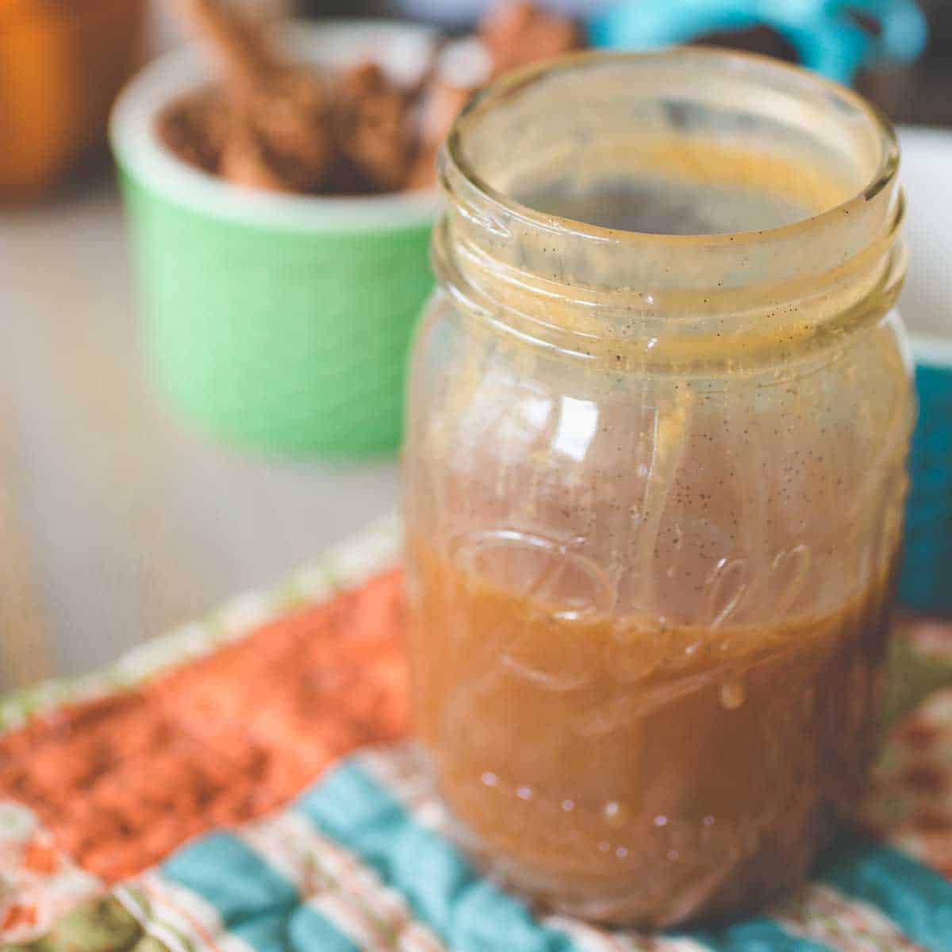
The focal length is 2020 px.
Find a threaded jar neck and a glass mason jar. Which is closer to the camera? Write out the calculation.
Threaded jar neck: pixel (673, 208), depth ≈ 34.3 cm
Glass mason jar: pixel (658, 475), depth ≈ 30.2 cm
Comparison: 30.2 < 34.3
Closer: glass mason jar
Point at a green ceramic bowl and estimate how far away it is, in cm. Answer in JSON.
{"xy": [274, 273], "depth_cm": 43.7}
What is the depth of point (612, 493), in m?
0.304
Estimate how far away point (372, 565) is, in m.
0.427
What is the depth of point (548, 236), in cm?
29.6
